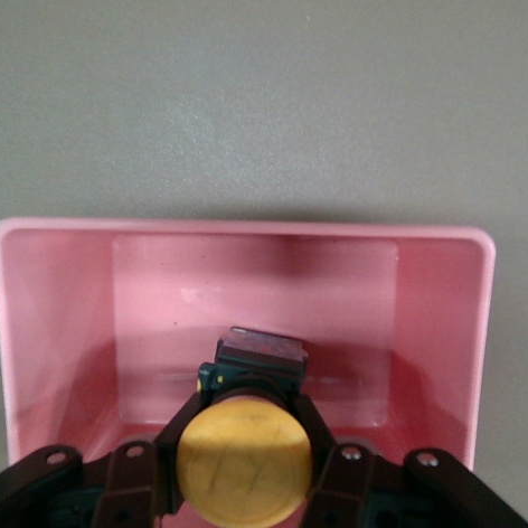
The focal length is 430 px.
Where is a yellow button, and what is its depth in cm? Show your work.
Location: (243, 450)
Edges: (177, 462), (311, 462)
Apparent size = 311 − 177 = 134 px
Real size ≈ 3.7 cm
Distance = focal length × real size ÷ apparent size = 430 × 3.7 ÷ 134 = 11.9 cm
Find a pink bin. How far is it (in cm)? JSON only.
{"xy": [114, 309], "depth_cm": 19.3}
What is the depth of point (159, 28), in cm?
17.7
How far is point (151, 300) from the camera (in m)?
0.19
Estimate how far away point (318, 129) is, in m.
0.18
